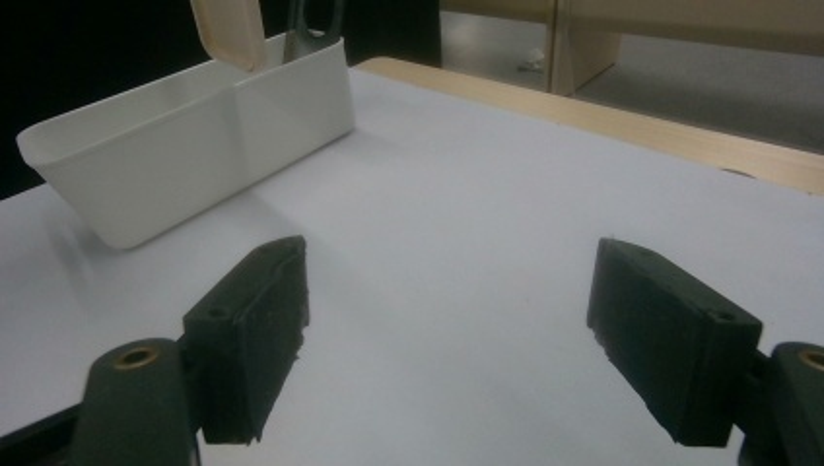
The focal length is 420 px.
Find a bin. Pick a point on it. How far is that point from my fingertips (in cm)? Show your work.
Where the fingertips would meet: at (444, 265), depth ≈ 11.2 cm
Bin: at (197, 127), depth ≈ 34.2 cm
Forward = object depth - fingertip depth = 34.2 - 11.2 = 23.0 cm
Right of the fingertips ≈ -18.3 cm
Down from the fingertips ≈ -9.6 cm
Total distance = √(forward² + right² + down²) = √(23.0² + (-18.3)² + (-9.6)²) = 30.9 cm
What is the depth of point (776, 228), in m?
0.266
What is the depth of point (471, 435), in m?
0.203
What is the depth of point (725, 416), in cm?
7.0
